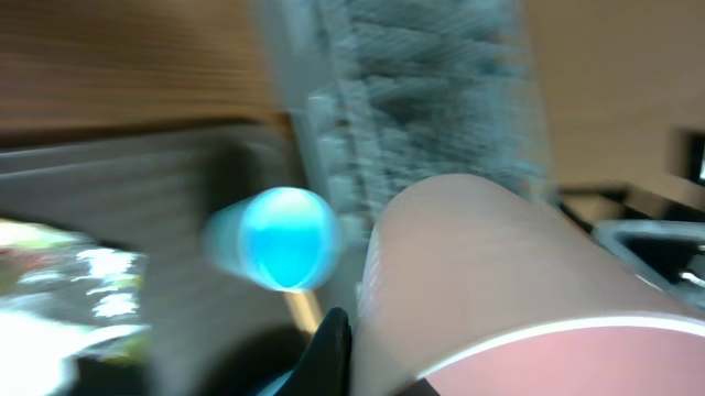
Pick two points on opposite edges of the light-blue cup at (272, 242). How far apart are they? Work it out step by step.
True span ≈ 7.3 cm
Endpoints: (272, 189), (272, 288)
Apparent span = 288 − 189 = 99 px
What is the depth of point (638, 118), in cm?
72.6
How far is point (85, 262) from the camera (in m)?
0.244
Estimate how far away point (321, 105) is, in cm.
33.2
